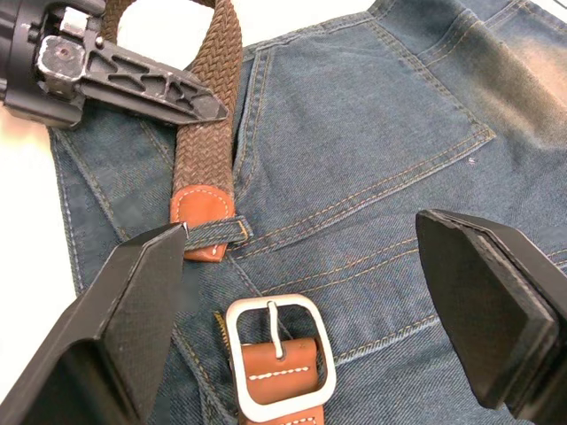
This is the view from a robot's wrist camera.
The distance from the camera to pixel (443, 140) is 23.3cm.
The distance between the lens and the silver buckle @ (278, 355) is 14.1cm.
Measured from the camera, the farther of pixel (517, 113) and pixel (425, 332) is pixel (517, 113).
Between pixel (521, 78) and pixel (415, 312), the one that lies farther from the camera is pixel (521, 78).
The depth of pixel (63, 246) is 17.0cm.
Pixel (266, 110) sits 22.9cm from the camera.
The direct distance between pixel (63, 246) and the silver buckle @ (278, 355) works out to 11.9cm.
